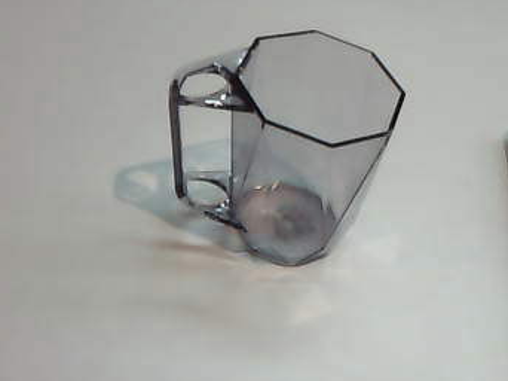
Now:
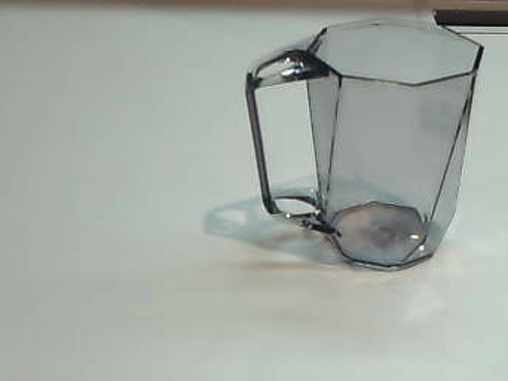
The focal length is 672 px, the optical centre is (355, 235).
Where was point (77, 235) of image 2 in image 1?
out of view
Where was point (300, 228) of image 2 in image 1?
[210, 205]
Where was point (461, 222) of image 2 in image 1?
[360, 218]
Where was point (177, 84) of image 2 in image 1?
out of view
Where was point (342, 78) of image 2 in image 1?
[265, 122]
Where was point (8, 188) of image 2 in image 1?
out of view
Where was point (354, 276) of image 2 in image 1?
[254, 267]
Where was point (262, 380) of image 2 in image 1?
[157, 375]
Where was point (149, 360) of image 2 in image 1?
[53, 344]
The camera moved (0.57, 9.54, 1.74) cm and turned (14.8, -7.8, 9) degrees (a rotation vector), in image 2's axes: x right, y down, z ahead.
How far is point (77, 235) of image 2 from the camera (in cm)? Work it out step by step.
Same point in image 1: out of view, so can't triangulate
Depth by eye ≈ 35.5 cm
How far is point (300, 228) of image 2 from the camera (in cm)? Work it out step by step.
Same point in image 1: (210, 205)
Lens distortion: small
With the camera's turn undone = (210, 205) rotated by (-14.8, 7.8, -9) degrees = (312, 396)
Parallax in y = 396 − 228 = 168 px
Pixels from centre = 396 − 235 = 161 px
Depth = (focal length × move down − pixels from centre × move ahead) / parallax = (672 × 9.54 − 161 × 1.74) / 168 = (6410.88 − 280.14) / 168 = 6130.74 / 168 = 36.5 cm
